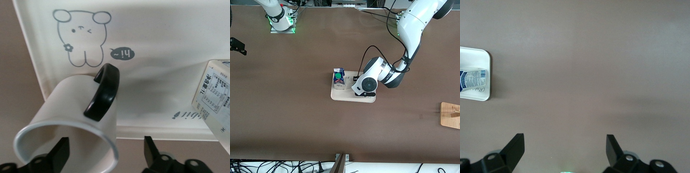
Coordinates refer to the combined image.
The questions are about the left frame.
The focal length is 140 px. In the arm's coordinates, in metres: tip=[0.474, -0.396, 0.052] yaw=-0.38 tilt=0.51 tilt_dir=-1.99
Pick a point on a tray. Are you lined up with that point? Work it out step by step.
Tray: pixel (172, 43)
Going straight down, the gripper lands at: (107, 140)
Offset right in the picture ≈ 0.075 m
Offset up in the picture ≈ 0.097 m
Picture right, in the arm's axes = (cos(yaw), sin(yaw)) = (cos(-0.38), sin(-0.38)) = (0.929, -0.371)
Picture up, in the arm's axes = (-sin(yaw), cos(yaw)) = (0.371, 0.929)
Move = offset right * picture right + offset up * picture up = 0.075 * (0.929, -0.371) + 0.097 * (0.371, 0.929) = (0.106, 0.062) m
Goal = tip + move = (0.474, -0.396) + (0.106, 0.062) = (0.580, -0.334) m
Distance to move = sqrt(0.106^2 + 0.062^2) = 0.123 m
Lined up (within 0.02 m)? 0.123 >= 0.02, so no
